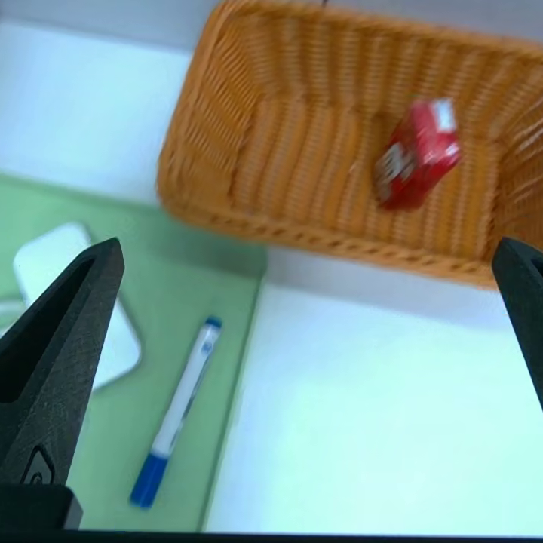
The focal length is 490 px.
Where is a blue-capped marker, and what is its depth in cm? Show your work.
Pixel: (154, 466)
Endpoints: (138, 506), (214, 317)
Size in pixels = sqrt((214 - 138)**2 + (506 - 317)**2) = 204 px
Physical size ~ 14.6 cm
Distance from the camera = focal length * physical size / size in pixels = 490 * 14.6 / 204 = 35.1 cm
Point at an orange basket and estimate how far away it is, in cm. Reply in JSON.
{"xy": [308, 74], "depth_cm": 42.4}
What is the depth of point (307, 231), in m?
0.334
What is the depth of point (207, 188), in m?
0.381
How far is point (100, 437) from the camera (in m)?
0.373
